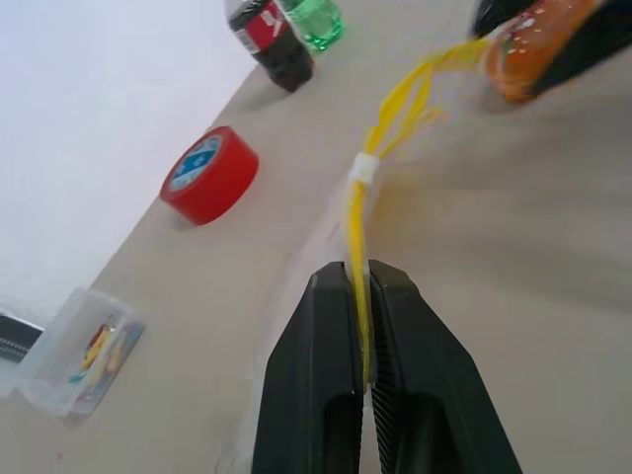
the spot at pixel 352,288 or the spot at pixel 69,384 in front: the spot at pixel 352,288
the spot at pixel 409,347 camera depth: 2.6 inches
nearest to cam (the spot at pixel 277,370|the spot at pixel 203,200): the spot at pixel 277,370
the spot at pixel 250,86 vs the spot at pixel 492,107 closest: the spot at pixel 492,107
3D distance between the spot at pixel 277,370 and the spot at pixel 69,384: 15.6 inches
